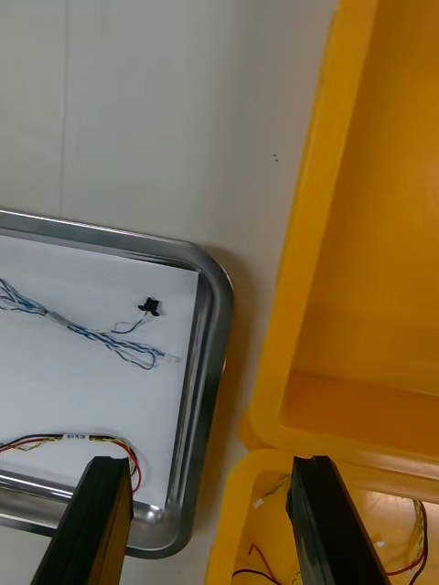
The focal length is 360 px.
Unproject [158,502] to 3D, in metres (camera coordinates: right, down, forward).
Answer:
(-0.045, 0.179, 0.305)

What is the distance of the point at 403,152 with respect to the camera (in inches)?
8.45

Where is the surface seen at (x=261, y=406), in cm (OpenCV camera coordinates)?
(2.7, 6.3, 19.8)

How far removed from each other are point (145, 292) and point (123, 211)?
0.06m

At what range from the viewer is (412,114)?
20.9 centimetres

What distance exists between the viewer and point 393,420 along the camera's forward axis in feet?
0.73

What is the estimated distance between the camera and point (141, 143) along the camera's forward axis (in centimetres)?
23.2

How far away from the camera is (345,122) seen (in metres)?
0.16

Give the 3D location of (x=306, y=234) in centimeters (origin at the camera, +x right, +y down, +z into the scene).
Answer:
(4.5, -2.7, 17.1)

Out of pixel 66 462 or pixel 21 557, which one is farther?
pixel 21 557

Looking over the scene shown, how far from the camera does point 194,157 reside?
231mm

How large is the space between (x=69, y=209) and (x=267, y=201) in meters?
0.14

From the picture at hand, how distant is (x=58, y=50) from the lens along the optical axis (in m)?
0.22

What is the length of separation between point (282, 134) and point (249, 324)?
0.13 m

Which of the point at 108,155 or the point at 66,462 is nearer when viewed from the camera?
the point at 108,155

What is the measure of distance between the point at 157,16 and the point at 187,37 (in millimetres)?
21

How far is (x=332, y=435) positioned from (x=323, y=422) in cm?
1.0

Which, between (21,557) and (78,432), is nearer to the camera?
(78,432)

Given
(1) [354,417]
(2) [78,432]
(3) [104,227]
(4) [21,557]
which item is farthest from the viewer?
(4) [21,557]

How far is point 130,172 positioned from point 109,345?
125 millimetres

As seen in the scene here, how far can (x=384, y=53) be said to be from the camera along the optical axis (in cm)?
20.3

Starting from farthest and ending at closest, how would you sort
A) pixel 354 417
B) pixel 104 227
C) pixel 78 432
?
pixel 78 432 → pixel 104 227 → pixel 354 417

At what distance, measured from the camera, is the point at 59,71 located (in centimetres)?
22.6
